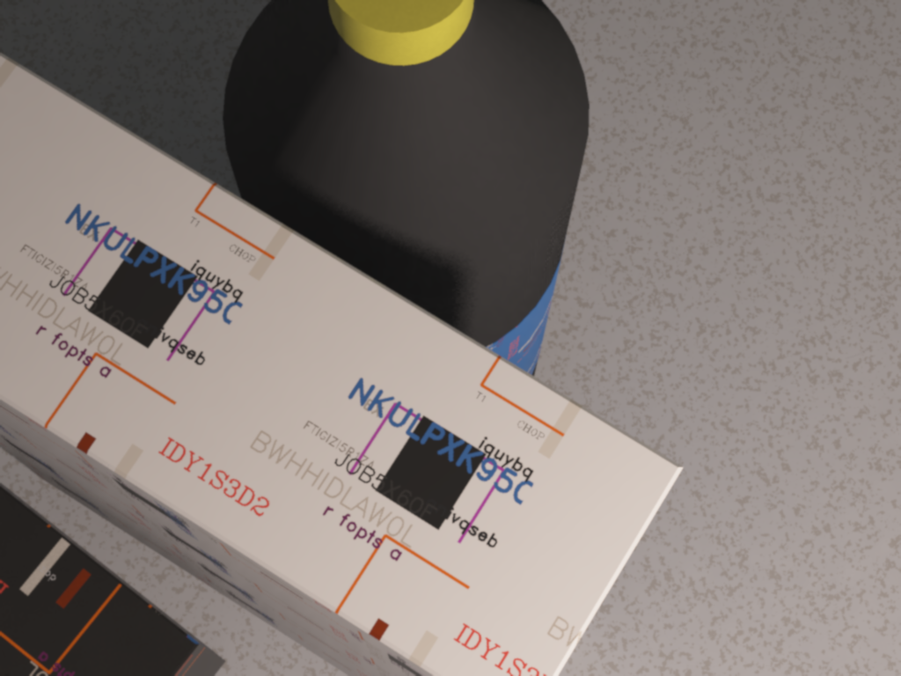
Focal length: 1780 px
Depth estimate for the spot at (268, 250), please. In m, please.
0.362
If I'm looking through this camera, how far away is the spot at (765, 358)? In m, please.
0.653
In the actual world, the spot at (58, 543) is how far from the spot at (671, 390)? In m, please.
0.227
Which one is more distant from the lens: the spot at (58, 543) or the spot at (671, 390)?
spot at (671, 390)
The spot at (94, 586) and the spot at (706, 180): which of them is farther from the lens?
spot at (706, 180)
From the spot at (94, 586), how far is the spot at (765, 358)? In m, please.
0.256
